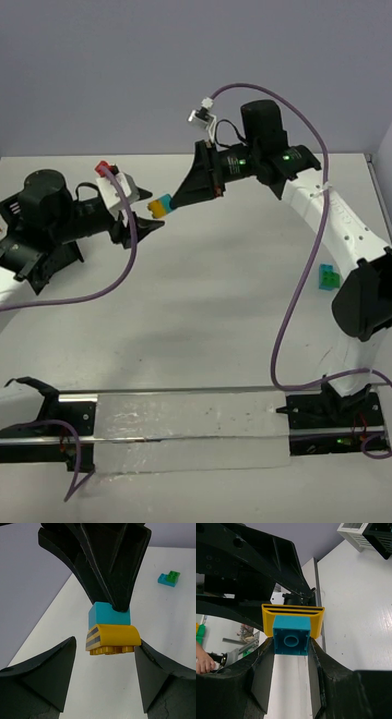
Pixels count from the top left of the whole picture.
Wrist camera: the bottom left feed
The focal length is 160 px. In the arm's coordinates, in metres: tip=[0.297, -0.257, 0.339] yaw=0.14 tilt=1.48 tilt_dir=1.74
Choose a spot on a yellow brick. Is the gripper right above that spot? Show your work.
Yellow brick: pixel (114, 637)
Spot straight below the gripper: (104, 641)
Error right in the picture ≈ 0.015 m
Error up in the picture ≈ -0.012 m (measured parallel to the ground, though from here the point appears above the landing spot)
Picture right, in the arm's axes = (cos(yaw), sin(yaw)) = (cos(0.14), sin(0.14)) = (0.990, 0.140)
Picture up, in the arm's axes = (-sin(yaw), cos(yaw)) = (-0.140, 0.990)
Move = error right * picture right + error up * picture up = 0.015 * (0.990, 0.140) + (-0.012) * (-0.140, 0.990) = (0.017, -0.010) m
New position = tip + move = (0.297, -0.257) + (0.017, -0.010) = (0.314, -0.267) m
Length of the move = sqrt(0.017^2 + (-0.010)^2) = 0.01972 m
Lined up (within 0.02 m)? 0.01972 < 0.02, so yes
